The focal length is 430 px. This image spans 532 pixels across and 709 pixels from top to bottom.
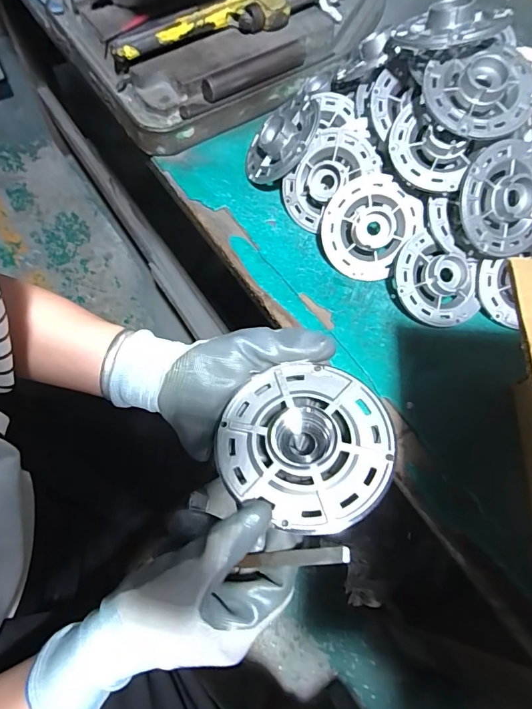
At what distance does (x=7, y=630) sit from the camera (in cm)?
31.5

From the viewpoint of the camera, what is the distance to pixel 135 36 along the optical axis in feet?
1.839

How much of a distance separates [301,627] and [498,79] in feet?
3.479

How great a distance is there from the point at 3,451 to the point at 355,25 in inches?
29.32

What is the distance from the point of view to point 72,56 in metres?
0.629

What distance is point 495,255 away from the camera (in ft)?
1.606

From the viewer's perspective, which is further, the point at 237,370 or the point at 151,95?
the point at 151,95

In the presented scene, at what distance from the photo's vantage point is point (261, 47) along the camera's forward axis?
1.943ft

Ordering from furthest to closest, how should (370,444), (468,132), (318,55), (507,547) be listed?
(318,55) → (468,132) → (507,547) → (370,444)

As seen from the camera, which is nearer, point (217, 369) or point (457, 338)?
point (217, 369)

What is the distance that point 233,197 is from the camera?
1.856 feet

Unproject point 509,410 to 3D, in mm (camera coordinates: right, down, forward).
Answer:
(251, 61, 467)

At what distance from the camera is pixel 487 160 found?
46.7 centimetres

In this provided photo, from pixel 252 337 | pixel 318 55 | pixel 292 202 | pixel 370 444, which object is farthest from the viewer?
pixel 318 55

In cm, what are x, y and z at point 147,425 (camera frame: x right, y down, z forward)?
(-13.8, 8.3, 48.0)

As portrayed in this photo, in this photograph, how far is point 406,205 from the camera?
1.660 ft

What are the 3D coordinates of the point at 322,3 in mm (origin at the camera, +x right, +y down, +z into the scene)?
(73, -478, 638)

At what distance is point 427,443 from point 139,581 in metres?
0.321

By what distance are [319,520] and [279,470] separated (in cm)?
3.7

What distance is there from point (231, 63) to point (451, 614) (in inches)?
34.93

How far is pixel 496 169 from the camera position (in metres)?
0.473

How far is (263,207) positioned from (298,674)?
990mm

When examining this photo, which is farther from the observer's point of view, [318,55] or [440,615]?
[440,615]
